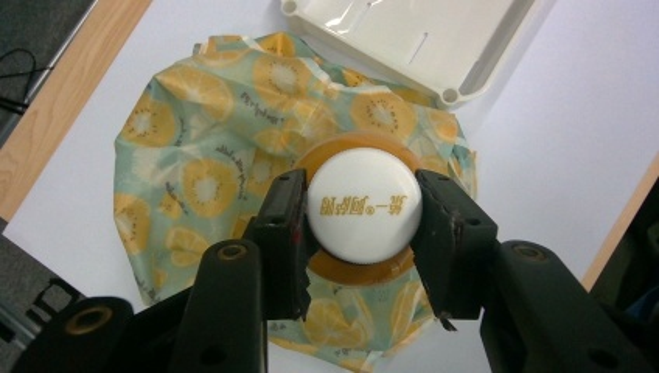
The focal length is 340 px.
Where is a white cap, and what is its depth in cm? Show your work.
Position in the image: (364, 191)
Edges: (364, 148), (364, 263)
Span in pixels = 263 - 148 = 115 px
Physical span ≈ 3.3 cm
Distance = focal length * physical span / span in pixels = 340 * 3.3 / 115 = 9.8 cm
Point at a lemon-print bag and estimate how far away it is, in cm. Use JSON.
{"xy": [251, 101], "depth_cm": 24.1}
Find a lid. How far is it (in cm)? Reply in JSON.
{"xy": [435, 42], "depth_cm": 32.0}
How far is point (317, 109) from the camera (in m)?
0.248
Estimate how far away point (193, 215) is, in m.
0.267
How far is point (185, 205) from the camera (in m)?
0.264
